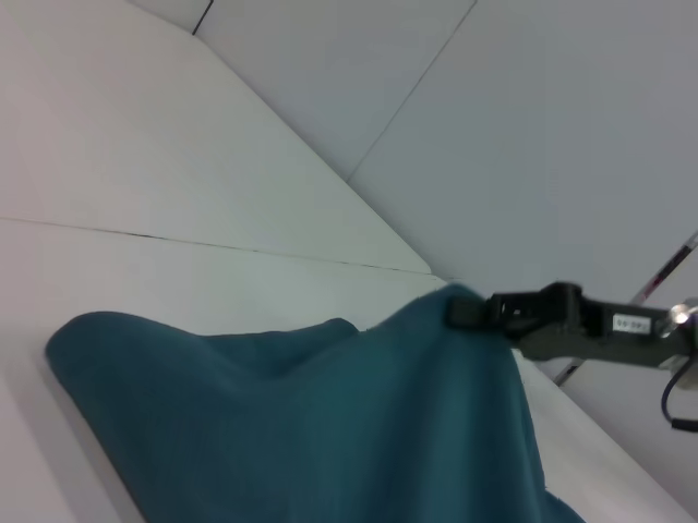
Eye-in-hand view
Which is closer: the surface at <570, 213>, the surface at <260, 363>?
Answer: The surface at <260, 363>
Determine whether the surface at <392, 167> is positioned at a distance of less than 40 centimeters from the camera.
Answer: No
What is the distance between the camera and the surface at <519, 148>? (Unit: cm)
Answer: 80.4 centimeters
Let me know the depth of the surface at <663, 185>. (Unit: cm)
Answer: 72.0 centimeters
The surface at <38, 181> and the surface at <38, 440>: which of them is farther from the lens?
Answer: The surface at <38, 181>
